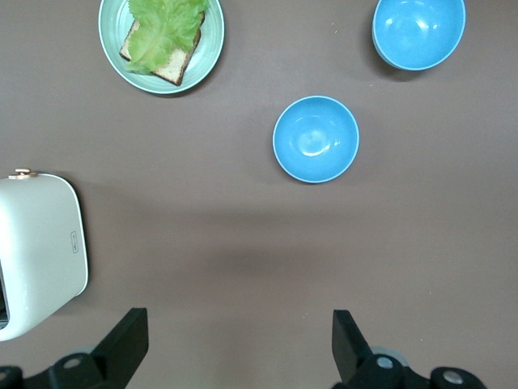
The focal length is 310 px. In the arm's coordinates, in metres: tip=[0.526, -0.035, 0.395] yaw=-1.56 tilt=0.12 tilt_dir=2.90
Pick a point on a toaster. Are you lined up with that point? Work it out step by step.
Toaster: pixel (44, 267)
Where the gripper would land: (262, 187)
Gap right in the picture ≈ -0.319 m
Gap up in the picture ≈ -0.094 m
Picture right, in the arm's axes = (cos(yaw), sin(yaw)) = (cos(-1.56), sin(-1.56)) = (0.011, -1.000)
Picture up, in the arm's axes = (-sin(yaw), cos(yaw)) = (1.000, 0.011)
Move = gap right × picture right + gap up × picture up = -0.319 × (0.011, -1.000) + (-0.094) × (1.000, 0.011) = (-0.098, 0.318) m
Target = tip + move = (0.526, -0.035) + (-0.098, 0.318) = (0.428, 0.283) m
Length of the move = √((-0.098)² + 0.318²) = 0.333 m
Lined up (within 0.02 m)? 0.333 ≥ 0.02, so no
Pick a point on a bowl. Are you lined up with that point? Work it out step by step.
Bowl: pixel (316, 133)
Where the gripper would land: (262, 187)
Gap right in the picture ≈ 0.091 m
Gap up in the picture ≈ 0.091 m
Picture right, in the arm's axes = (cos(yaw), sin(yaw)) = (cos(-1.56), sin(-1.56)) = (0.011, -1.000)
Picture up, in the arm's axes = (-sin(yaw), cos(yaw)) = (1.000, 0.011)
Move = gap right × picture right + gap up × picture up = 0.091 × (0.011, -1.000) + 0.091 × (1.000, 0.011) = (0.092, -0.090) m
Target = tip + move = (0.526, -0.035) + (0.092, -0.090) = (0.618, -0.125) m
Length of the move = √(0.092² + (-0.090)²) = 0.129 m
Lined up (within 0.02 m)? 0.129 ≥ 0.02, so no
